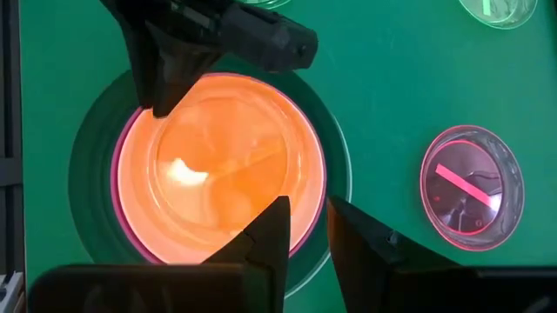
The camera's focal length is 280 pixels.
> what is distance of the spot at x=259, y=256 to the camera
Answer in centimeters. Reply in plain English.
Roughly 6.2 cm.
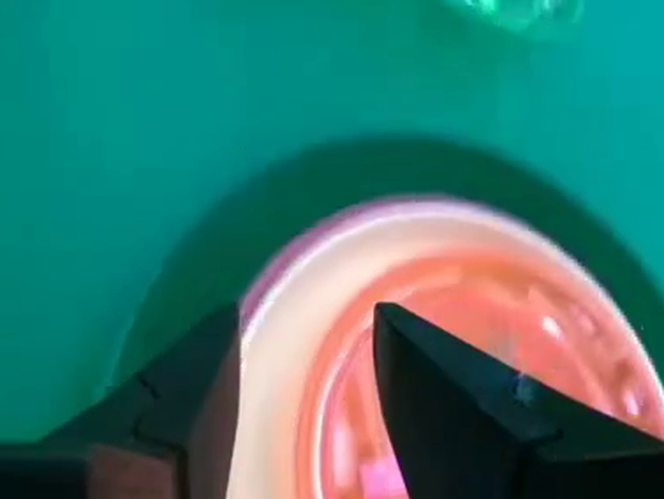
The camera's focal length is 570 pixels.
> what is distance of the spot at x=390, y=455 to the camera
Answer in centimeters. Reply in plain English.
Roughly 20.1 cm.
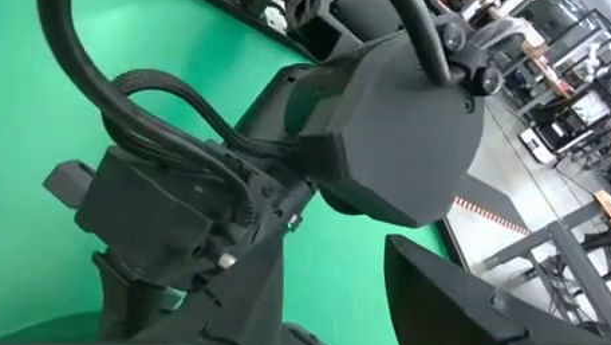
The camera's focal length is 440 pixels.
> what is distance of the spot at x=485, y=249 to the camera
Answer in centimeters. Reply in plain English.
Roughly 300.0 cm.
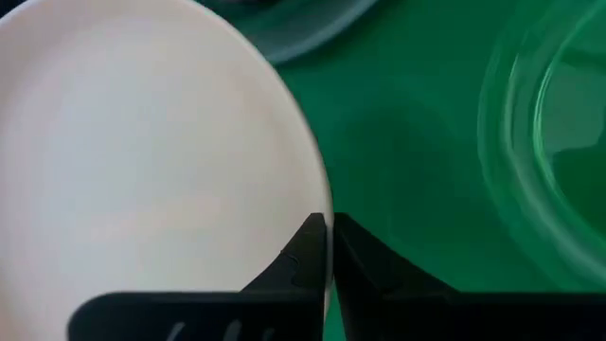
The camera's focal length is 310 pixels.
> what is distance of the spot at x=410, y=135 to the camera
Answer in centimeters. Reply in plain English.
Roughly 15.4 cm.
